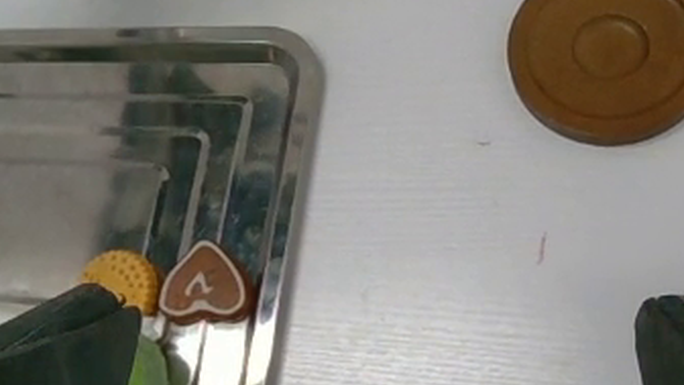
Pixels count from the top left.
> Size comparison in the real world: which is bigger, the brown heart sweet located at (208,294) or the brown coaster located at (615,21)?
The brown coaster.
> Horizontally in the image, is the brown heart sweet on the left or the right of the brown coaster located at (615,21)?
Left.
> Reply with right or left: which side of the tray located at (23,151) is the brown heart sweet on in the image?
Right.
